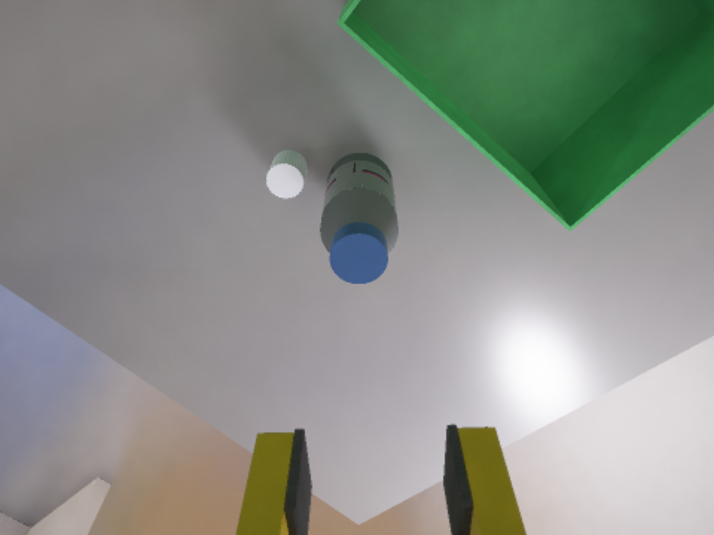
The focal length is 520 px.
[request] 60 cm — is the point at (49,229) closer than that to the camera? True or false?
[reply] true
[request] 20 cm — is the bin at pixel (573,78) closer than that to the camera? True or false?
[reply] false
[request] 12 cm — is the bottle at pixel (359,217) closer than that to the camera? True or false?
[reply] false
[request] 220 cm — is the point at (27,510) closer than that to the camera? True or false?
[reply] true
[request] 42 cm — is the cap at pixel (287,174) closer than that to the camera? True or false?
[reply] true
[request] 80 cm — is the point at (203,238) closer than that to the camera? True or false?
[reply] true
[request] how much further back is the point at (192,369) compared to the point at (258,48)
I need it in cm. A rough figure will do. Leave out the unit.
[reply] 13
